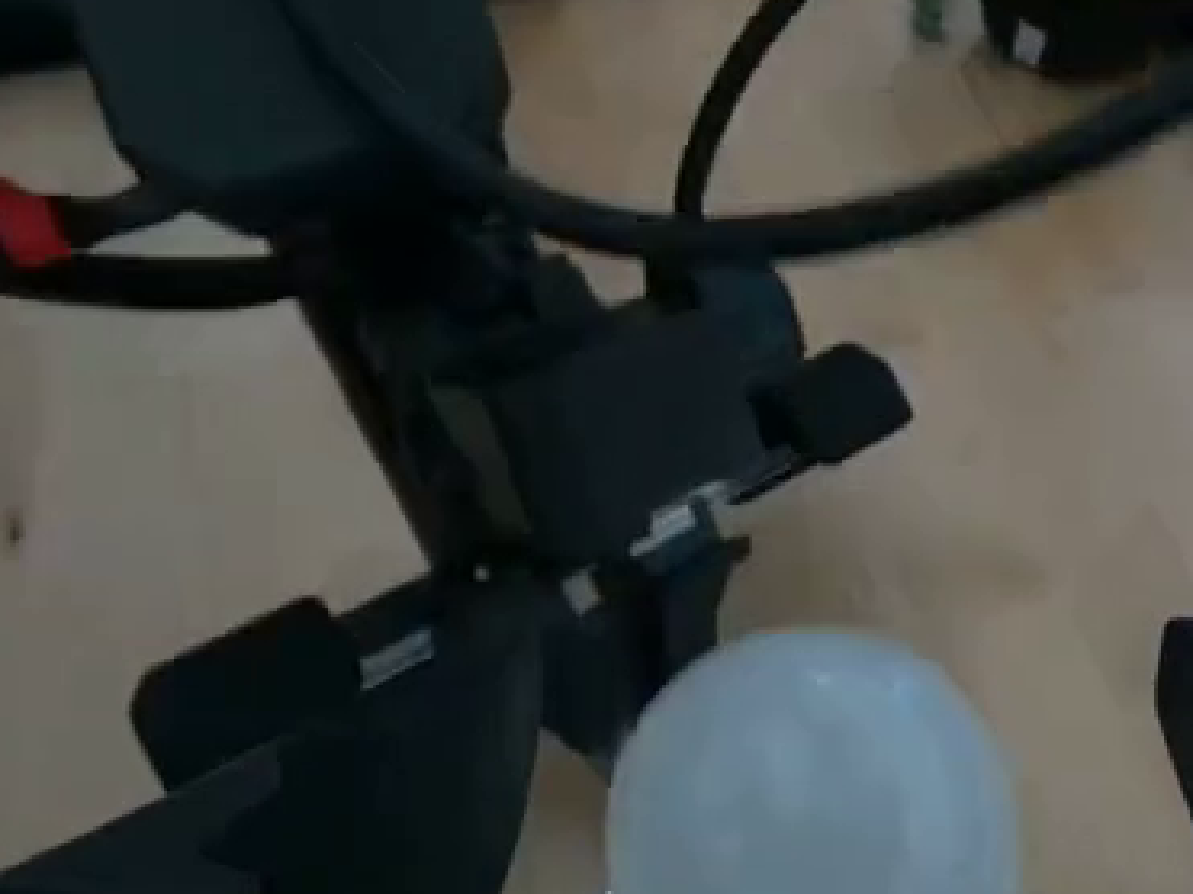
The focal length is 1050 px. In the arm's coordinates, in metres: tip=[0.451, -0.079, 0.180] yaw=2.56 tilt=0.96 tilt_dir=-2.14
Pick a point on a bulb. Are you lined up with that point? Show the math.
Bulb: pixel (811, 824)
Spot straight below the gripper: (830, 766)
Error right in the picture ≈ -0.003 m
Error up in the picture ≈ -0.007 m
Picture right, in the arm's axes = (cos(yaw), sin(yaw)) = (cos(2.56), sin(2.56)) = (-0.836, 0.549)
Picture up, in the arm's axes = (-sin(yaw), cos(yaw)) = (-0.549, -0.836)
Move = error right × picture right + error up × picture up = -0.003 × (-0.836, 0.549) + (-0.007) × (-0.549, -0.836) = (0.006, 0.004) m
Goal = tip + move = (0.451, -0.079) + (0.006, 0.004) = (0.457, -0.075) m
Distance to move = √(0.006² + 0.004²) = 0.007 m
Lined up (within 0.02 m)? 0.007 < 0.02, so yes
